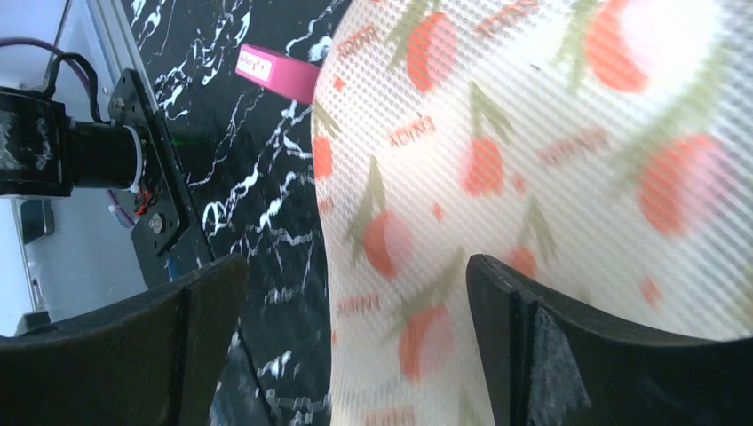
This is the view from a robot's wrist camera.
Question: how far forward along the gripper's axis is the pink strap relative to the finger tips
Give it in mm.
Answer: 103 mm

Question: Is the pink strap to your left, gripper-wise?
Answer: yes

